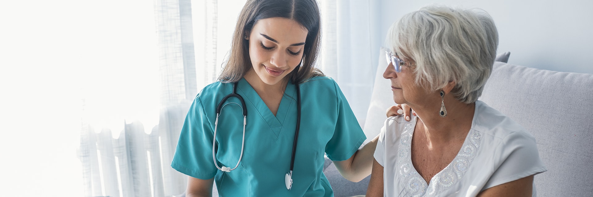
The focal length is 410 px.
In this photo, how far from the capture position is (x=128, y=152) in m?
2.01

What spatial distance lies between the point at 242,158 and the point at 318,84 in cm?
35

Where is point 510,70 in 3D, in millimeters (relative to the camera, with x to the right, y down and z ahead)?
(755, -97, 1438)

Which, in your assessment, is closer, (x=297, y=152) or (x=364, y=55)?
(x=297, y=152)

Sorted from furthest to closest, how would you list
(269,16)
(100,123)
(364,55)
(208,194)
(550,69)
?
(364,55), (100,123), (550,69), (208,194), (269,16)

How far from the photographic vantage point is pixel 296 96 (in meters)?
1.29

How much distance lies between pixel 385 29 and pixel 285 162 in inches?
64.0

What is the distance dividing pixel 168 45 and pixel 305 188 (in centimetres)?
110

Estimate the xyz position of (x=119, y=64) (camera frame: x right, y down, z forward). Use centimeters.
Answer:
(-83, -16, 192)

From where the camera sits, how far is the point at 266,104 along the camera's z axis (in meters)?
1.28

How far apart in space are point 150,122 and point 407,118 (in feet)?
4.39

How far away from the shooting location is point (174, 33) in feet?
6.44

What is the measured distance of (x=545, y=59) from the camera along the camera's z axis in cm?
159

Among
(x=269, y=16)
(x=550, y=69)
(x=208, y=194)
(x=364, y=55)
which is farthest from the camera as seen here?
(x=364, y=55)

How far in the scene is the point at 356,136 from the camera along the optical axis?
1407 mm

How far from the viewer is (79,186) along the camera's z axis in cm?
194

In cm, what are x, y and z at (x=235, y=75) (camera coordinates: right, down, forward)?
(-19, -7, 125)

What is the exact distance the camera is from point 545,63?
159 cm

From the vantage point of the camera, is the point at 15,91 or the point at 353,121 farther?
the point at 15,91

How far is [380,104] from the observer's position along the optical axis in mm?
1905

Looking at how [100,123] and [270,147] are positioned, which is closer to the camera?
[270,147]

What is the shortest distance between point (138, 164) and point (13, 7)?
871mm

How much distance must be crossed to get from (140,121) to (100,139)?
0.19m
